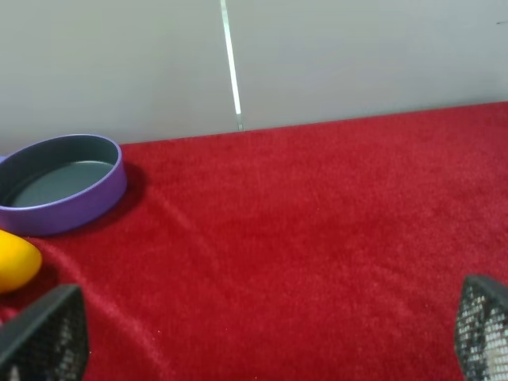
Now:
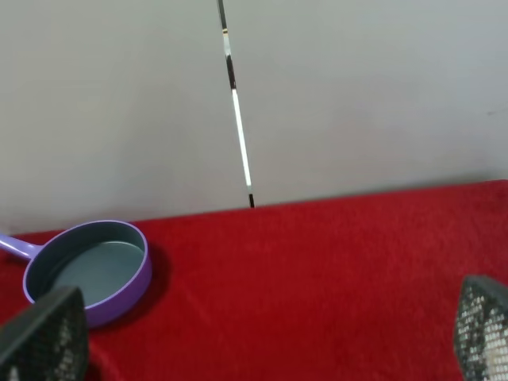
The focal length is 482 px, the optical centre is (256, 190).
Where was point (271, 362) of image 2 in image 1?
[256, 259]
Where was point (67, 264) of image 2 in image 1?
[33, 181]
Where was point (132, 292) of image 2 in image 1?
[102, 196]
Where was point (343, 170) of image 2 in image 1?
[340, 89]
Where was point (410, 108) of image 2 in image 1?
[413, 11]
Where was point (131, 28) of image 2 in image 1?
out of view
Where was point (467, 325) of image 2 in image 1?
on the gripper
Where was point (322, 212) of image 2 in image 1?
[317, 132]
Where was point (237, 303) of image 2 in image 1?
[220, 210]
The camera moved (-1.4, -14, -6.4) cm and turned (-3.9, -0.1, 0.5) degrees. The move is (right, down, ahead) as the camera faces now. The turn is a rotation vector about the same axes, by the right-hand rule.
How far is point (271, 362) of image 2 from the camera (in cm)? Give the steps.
In image 1: (256, 259)
Lens distortion: small
Without the rotation = (256, 259) rotated by (3.9, 0.1, -0.5) degrees = (257, 226)
Parallax in y = 226 − 362 = -136 px
Pixels from centre = 226 − 190 = 36 px
Depth = (focal length × move down − pixels from centre × move ahead) / parallax = (482 × (-14) − 36 × (-6.4)) / (-136) = (-6748 − (-230.4)) / (-136) = -6517.6 / (-136) = 47.9 cm
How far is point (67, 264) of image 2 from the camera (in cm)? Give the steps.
In image 1: (33, 181)
Lens distortion: small
Without the rotation = (33, 181) rotated by (3.9, 0.1, -0.5) degrees = (33, 150)
Parallax in y = 150 − 264 = -114 px
Pixels from centre = 150 − 190 = -40 px
Depth = (focal length × move down − pixels from centre × move ahead) / parallax = (482 × (-14) − (-40) × (-6.4)) / (-114) = (-6748 − 256) / (-114) = -7004 / (-114) = 61.4 cm
